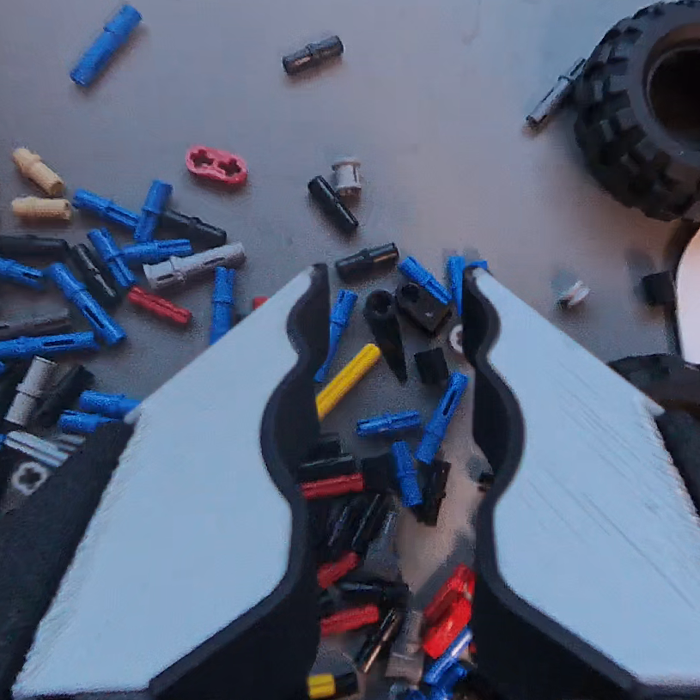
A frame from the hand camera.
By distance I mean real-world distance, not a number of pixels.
(1) Work out how far the spot at [88, 194] is from the spot at [191, 582].
Solution: around 0.126 metres
(2) which one closer to camera, the spot at [191, 582] or the spot at [109, 230]?
Solution: the spot at [191, 582]
(3) What is the true 3D distance from the spot at [109, 230] to the spot at [668, 659]?
Solution: around 0.156 metres
(4) Estimate, in the real 3D scene, the distance from the spot at [679, 555] to the spot at [668, 376].
Solution: around 0.087 metres
(5) How much further from the camera does the spot at [668, 376] appear to be than the spot at [668, 659]?
Solution: around 0.087 metres
(6) Is the spot at [679, 555] further away from the camera than the spot at [88, 194]? Yes or no?
Solution: no
